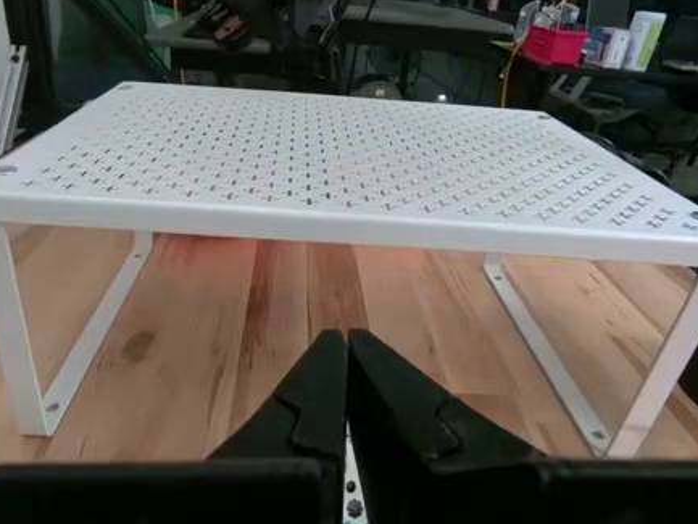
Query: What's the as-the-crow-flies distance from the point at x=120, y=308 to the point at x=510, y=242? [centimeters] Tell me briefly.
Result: The distance is about 27.3 cm.
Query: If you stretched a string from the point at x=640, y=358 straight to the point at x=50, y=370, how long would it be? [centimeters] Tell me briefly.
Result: I get 39.8 cm.
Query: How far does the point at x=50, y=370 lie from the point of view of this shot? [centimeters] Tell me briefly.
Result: Depth: 30.0 cm.
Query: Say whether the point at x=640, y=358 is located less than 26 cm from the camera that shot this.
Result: No.
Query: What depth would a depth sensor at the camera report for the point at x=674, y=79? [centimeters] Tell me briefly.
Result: 260.3 cm, roughly.
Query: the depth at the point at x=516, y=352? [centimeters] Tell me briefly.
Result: It's 38.4 cm away.
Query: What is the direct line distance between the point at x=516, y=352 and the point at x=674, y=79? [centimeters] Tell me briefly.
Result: Just about 278.0 cm.
